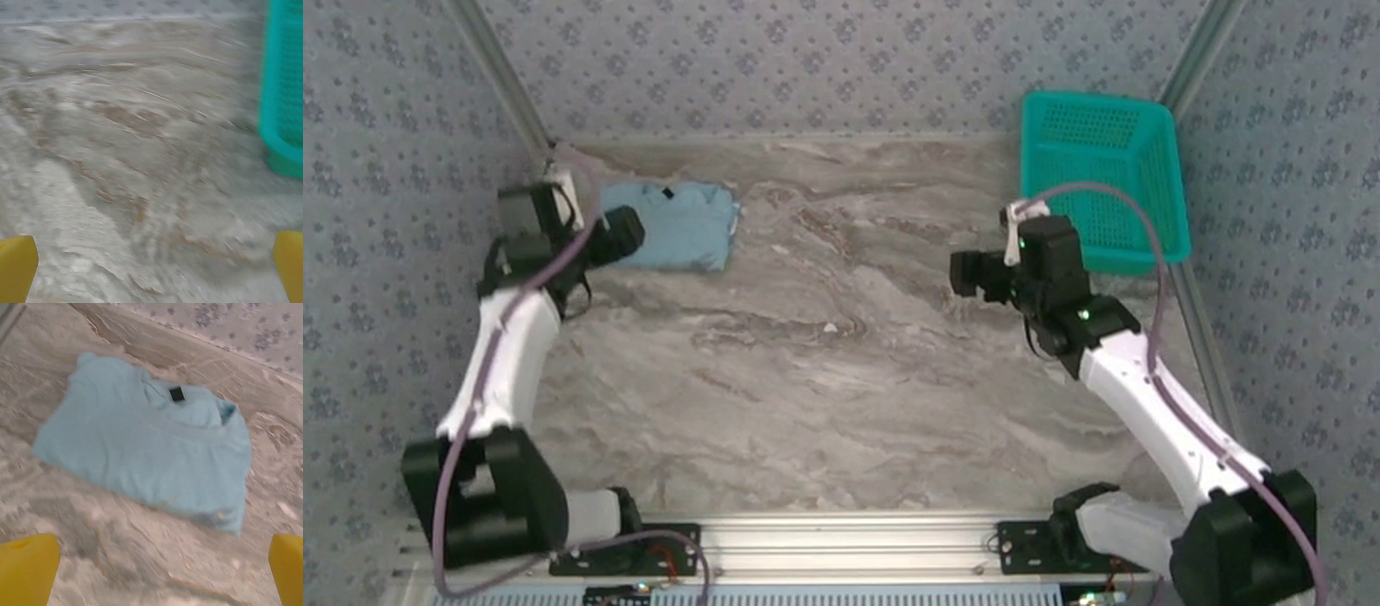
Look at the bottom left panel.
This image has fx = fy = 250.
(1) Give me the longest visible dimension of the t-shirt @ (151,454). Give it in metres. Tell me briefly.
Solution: Around 0.232 m, longest side.
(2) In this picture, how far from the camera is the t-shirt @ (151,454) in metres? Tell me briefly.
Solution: It's about 0.278 m away.
